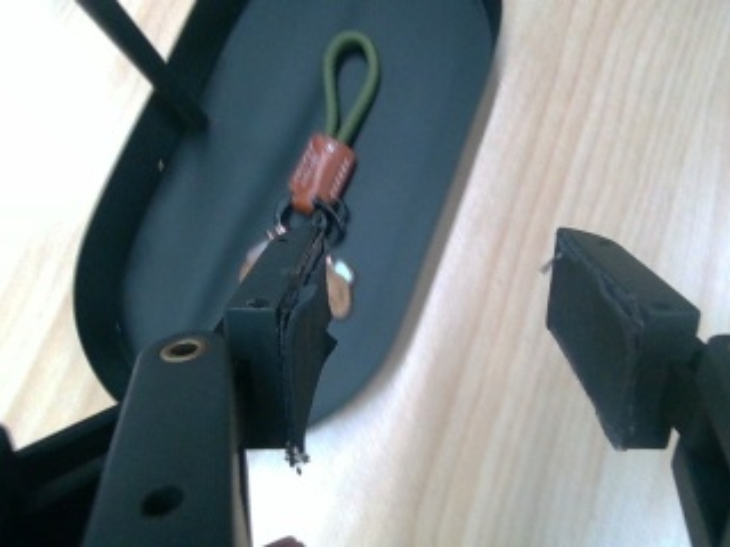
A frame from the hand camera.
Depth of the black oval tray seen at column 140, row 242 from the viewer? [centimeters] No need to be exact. About 27 centimeters.
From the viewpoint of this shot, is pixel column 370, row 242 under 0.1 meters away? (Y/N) N.
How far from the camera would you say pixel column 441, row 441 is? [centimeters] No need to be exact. About 23 centimeters.
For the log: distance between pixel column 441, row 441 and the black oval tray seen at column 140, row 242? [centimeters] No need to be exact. About 18 centimeters.
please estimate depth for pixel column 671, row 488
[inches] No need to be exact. About 9 inches.
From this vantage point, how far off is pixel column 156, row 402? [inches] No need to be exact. About 3 inches.
